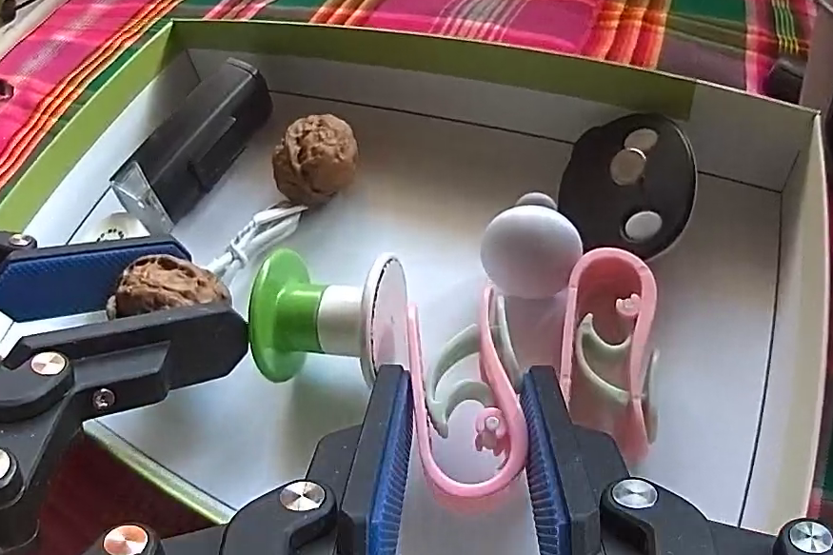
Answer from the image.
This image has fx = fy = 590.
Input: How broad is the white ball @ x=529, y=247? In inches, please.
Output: 1.0 inches
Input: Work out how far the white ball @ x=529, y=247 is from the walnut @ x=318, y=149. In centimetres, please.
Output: 6.9 centimetres
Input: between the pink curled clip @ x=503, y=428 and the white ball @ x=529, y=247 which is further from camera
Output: the white ball
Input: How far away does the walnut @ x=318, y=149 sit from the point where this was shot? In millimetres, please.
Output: 166 millimetres
